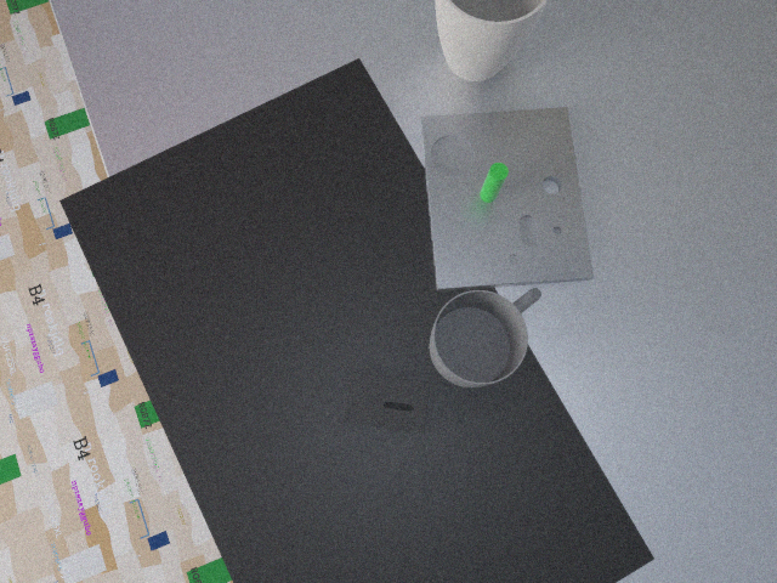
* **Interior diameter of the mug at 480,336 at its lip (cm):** 7
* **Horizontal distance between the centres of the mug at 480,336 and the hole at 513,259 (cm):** 8
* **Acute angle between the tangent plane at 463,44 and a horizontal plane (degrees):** 83
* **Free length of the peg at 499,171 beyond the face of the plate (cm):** 5
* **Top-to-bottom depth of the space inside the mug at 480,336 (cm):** 6
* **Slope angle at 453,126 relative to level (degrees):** 0
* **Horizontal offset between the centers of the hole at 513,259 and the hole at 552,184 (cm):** 8
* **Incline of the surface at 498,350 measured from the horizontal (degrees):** 0
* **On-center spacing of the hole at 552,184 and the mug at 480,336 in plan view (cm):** 16
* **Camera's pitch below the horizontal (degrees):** 77
